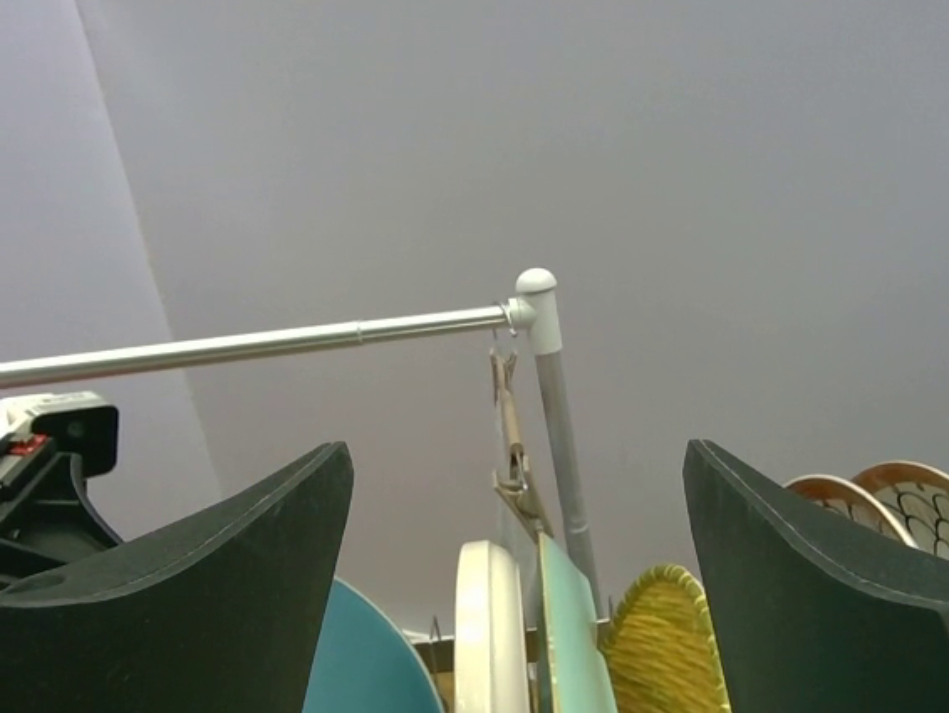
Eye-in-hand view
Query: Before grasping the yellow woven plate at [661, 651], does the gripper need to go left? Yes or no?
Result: no
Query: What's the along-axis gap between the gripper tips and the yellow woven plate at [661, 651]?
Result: ~2.9 centimeters
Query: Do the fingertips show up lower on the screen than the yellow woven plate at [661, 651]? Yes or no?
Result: no
